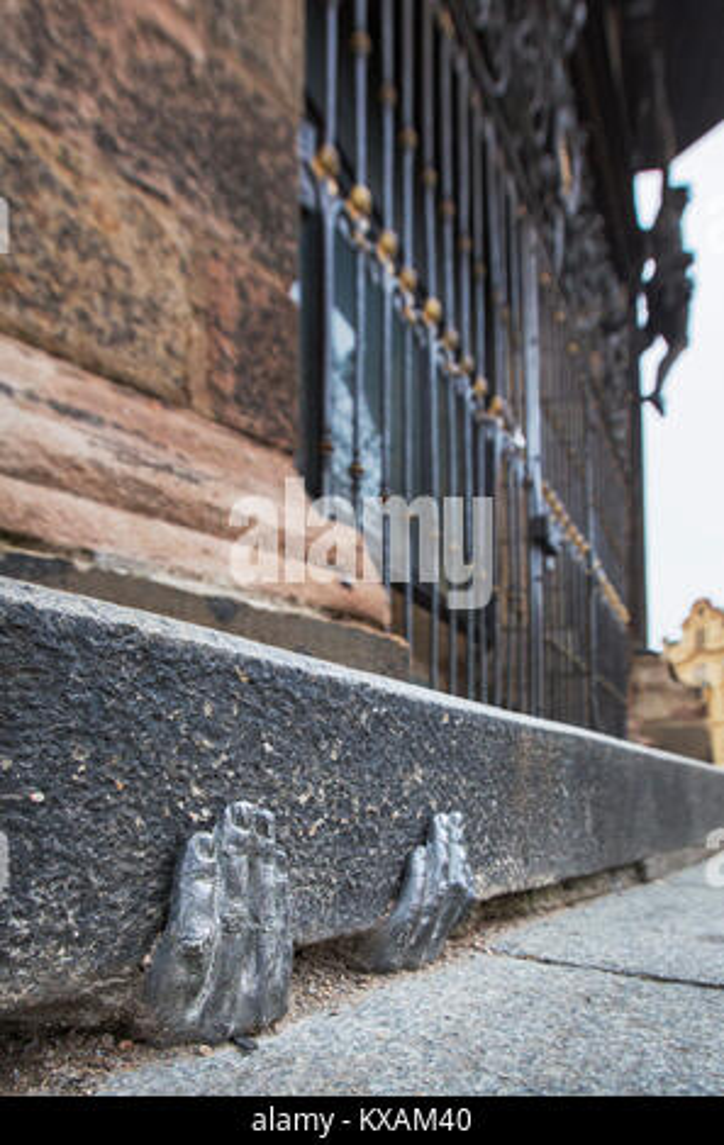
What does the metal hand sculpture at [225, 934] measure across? Approx. 8.6 centimeters
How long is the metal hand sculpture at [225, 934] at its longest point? Approx. 16.8 centimeters
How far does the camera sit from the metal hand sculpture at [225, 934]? Approx. 95.3 centimeters
